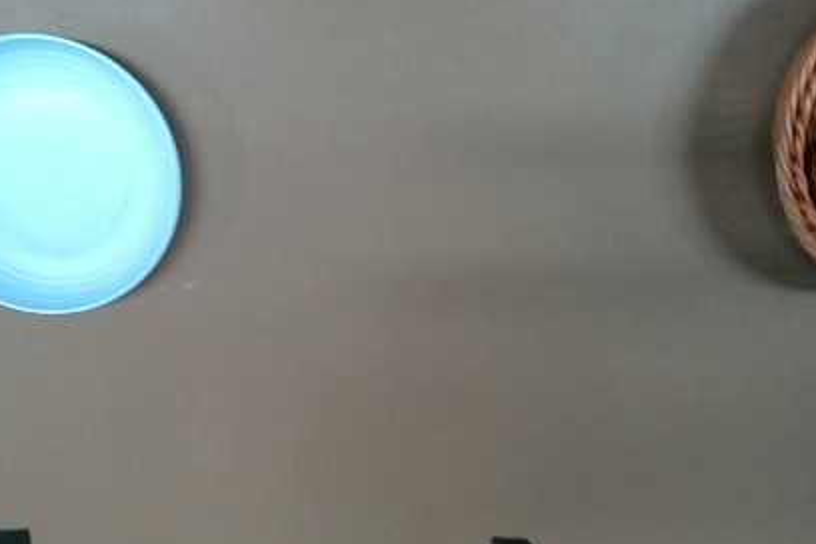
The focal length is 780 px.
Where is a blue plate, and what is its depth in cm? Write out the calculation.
Position in the image: (39, 159)
Opposite edges: (39, 35), (39, 311)
Apparent size = 311 − 35 = 276 px
Real size ≈ 19.8 cm
Depth = focal length × real size ÷ apparent size = 780 × 19.8 ÷ 276 = 56.0 cm
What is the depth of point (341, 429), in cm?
63.0
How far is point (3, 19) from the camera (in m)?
0.541
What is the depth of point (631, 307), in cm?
59.8
